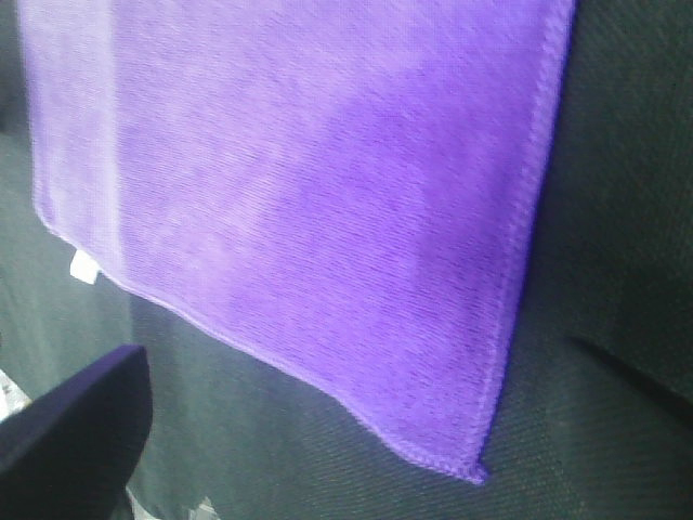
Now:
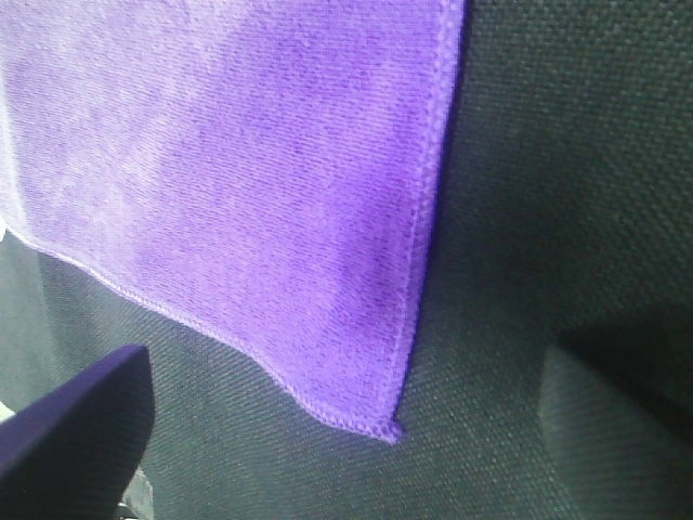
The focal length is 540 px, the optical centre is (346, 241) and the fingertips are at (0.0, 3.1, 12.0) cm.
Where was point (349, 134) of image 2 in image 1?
[445, 195]
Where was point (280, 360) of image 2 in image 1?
[367, 400]
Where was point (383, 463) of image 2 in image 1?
[467, 504]
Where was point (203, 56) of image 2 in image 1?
[311, 127]
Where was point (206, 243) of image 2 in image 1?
[298, 289]
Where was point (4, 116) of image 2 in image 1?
[112, 172]
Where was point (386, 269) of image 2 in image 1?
[476, 316]
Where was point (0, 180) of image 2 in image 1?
[101, 229]
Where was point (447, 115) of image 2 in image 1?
[541, 181]
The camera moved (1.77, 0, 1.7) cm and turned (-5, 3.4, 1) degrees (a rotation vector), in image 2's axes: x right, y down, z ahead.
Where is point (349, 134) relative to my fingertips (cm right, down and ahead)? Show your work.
Same point in image 1: (445, 195)
Lens distortion: small
With the camera's turn undone = (445, 195) rotated by (5, -3.4, -1) degrees = (412, 146)
Shift in x = 412 - 349 = 63 px
Pixels from centre = 412 - 346 = 66 px
Depth = (focal length * move right - pixels from centre * move ahead) / shift = (540 * 1.77 - 66 * 1.7) / 63 = (955.8 - 112.2) / 63 = 843.6 / 63 = 13.4 cm
Right of the camera = (x - centre x) * depth / focal length = (349 - 346) * 13.4 / 540 = 0.1 cm
Down from the camera = (y - centre y) * depth / focal length = (134 - 241) * 13.4 / 540 = -2.7 cm
From the fingertips = (right, down, depth) - fingertips = (0.1, -2.7, 13.4) - (0.0, 3.1, 12.0) = (0.1, -5.8, 1.4) cm
Is that point where the fingertips would close? no
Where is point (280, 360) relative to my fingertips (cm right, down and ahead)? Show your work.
Same point in image 1: (367, 400)
Lens distortion: small
With the camera's turn undone = (367, 400) rotated by (5, -3.4, -1) degrees = (337, 350)
Shift in x = 337 - 280 = 57 px
Pixels from centre = 337 - 346 = -9 px
Depth = (focal length * move right - pixels from centre * move ahead) / shift = (540 * 1.77 - (-9) * 1.7) / 57 = (955.8 - (-15.3)) / 57 = 971.1 / 57 = 17.0 cm
Right of the camera = (x - centre x) * depth / focal length = (280 - 346) * 17.0 / 540 = -2.1 cm
Down from the camera = (y - centre y) * depth / focal length = (360 - 241) * 17.0 / 540 = 3.7 cm
From the fingertips = (right, down, depth) - fingertips = (-2.1, 3.7, 17.0) - (0.0, 3.1, 12.0) = (-2.1, 0.6, 5.0) cm
Is that point where the fingertips would close? no
